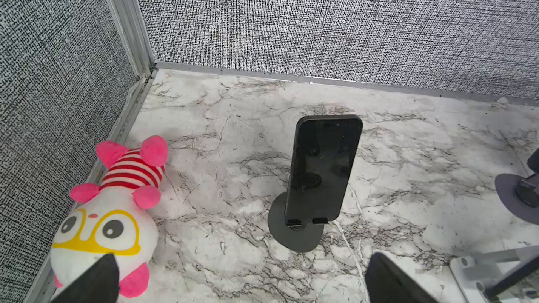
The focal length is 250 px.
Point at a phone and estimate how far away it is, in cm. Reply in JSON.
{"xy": [326, 135], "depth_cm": 27.1}
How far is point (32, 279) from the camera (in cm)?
37.7
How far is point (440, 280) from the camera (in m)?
0.343
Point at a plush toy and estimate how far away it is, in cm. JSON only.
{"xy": [110, 225], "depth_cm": 29.9}
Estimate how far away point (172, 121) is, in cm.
49.6
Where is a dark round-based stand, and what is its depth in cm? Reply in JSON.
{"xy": [301, 239], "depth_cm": 37.1}
